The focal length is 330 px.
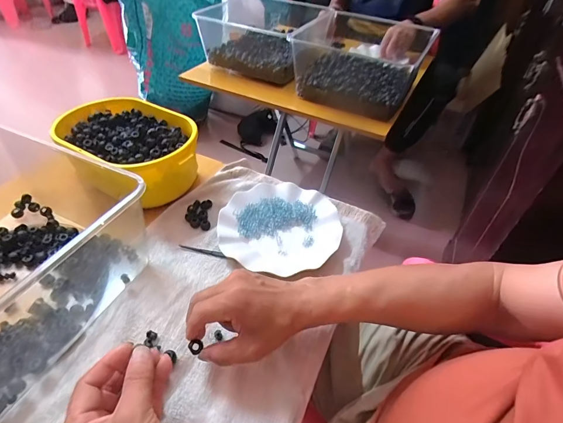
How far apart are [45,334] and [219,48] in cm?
80.4

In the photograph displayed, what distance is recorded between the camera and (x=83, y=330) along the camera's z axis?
1.296 ft

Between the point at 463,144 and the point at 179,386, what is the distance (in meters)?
1.72

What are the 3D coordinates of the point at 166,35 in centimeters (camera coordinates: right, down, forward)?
(-45.7, -69.9, 132.5)

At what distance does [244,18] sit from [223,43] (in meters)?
0.61

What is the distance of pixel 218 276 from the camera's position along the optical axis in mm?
463

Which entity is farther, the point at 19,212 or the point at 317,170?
the point at 317,170

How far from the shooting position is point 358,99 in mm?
811

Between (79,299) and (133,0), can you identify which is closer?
(79,299)

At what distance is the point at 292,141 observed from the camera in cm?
157.8

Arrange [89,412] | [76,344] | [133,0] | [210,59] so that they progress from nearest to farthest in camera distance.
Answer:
[89,412], [76,344], [210,59], [133,0]

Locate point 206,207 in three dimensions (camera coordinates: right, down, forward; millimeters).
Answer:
(-122, -6, 546)

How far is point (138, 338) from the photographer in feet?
1.30

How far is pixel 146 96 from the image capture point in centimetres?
151.9

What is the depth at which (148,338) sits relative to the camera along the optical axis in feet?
1.28

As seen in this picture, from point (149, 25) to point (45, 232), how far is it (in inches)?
43.57

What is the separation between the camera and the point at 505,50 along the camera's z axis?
140.5cm

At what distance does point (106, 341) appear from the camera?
1.284 feet

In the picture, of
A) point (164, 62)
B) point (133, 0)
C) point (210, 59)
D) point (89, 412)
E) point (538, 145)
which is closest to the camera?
point (89, 412)

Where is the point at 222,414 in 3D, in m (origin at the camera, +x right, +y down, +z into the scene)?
(-0.060, 0.208, 0.341)

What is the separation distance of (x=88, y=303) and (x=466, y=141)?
5.722 feet

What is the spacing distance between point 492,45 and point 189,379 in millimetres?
1631

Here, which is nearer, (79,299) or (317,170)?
(79,299)
